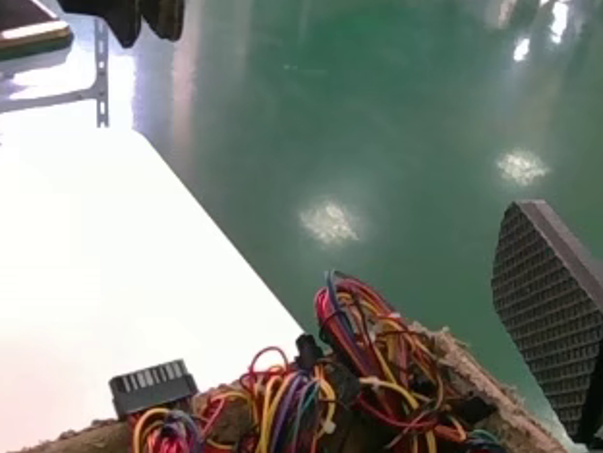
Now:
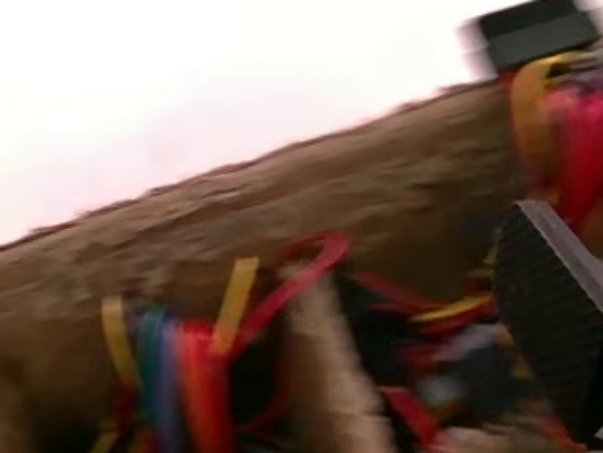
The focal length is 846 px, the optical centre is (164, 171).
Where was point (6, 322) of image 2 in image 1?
out of view
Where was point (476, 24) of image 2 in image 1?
[117, 378]
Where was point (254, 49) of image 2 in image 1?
out of view
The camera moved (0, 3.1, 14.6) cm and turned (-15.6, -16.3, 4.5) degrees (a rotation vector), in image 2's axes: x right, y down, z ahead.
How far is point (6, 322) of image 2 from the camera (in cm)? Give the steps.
Same point in image 1: out of view, so can't triangulate
Depth ≈ 26.5 cm
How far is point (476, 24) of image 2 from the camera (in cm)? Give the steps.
Same point in image 1: (117, 378)
Lens distortion: small
Without the rotation = (117, 378) rotated by (15.6, 16.3, -4.5) degrees = (368, 138)
Parallax in y = 138 - 24 = 114 px
Pixels from centre = 138 - 171 = -33 px
Depth = (focal length * move down - pixels from centre * move ahead) / parallax = (846 * 3.1 - (-33) * 14.6) / 114 = (2622.6 - (-481.8)) / 114 = 3104.4 / 114 = 27.2 cm
